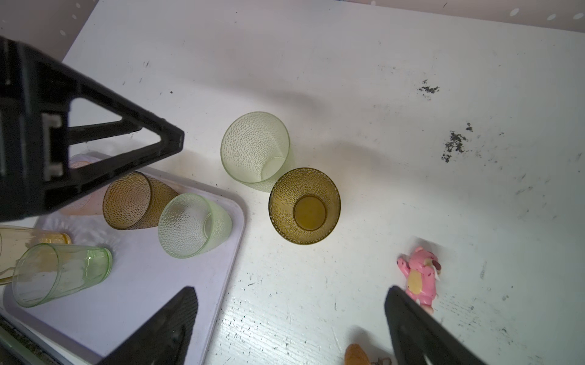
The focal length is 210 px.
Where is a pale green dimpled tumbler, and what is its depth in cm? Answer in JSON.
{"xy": [193, 222], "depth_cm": 31.0}
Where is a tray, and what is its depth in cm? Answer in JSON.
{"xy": [88, 321], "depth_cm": 32.3}
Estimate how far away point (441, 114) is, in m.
0.312
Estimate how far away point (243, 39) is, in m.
0.406
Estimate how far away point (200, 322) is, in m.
0.295
